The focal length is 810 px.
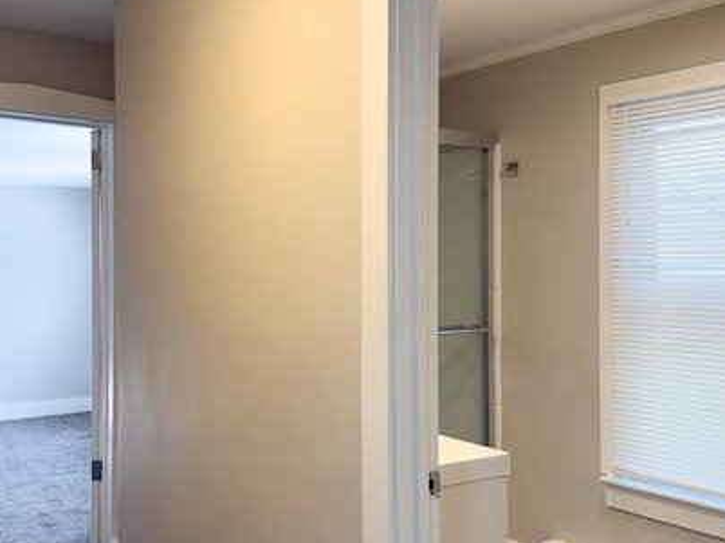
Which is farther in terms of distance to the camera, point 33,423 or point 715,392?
point 33,423

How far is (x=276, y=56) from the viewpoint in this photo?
2058 mm

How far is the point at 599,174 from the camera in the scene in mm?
3491

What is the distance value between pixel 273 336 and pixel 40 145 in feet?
13.4

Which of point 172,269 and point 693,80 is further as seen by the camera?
point 693,80

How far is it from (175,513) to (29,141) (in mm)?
3649

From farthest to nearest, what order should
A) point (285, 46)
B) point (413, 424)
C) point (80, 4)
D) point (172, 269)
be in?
point (80, 4) → point (172, 269) → point (285, 46) → point (413, 424)

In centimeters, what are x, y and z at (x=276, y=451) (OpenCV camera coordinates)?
(-22, 46, 202)

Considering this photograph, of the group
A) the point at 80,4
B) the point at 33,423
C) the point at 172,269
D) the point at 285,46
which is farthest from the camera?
the point at 33,423

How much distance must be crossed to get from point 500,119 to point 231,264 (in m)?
2.08

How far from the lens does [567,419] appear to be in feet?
11.9

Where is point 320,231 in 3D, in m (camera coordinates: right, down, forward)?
(-0.10, -0.09, 1.89)

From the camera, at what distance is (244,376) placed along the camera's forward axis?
2.15 meters

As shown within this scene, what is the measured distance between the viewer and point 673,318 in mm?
3268

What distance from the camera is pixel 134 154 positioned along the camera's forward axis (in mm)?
2813

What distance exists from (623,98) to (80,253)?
6.07m

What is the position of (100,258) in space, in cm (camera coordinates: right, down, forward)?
(-125, -6, 375)

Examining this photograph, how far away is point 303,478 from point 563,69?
2417 mm

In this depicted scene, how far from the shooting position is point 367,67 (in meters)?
1.74

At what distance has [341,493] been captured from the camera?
1.80 m

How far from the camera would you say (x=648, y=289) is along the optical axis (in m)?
3.35

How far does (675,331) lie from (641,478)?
62 cm

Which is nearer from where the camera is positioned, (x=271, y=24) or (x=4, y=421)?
(x=271, y=24)
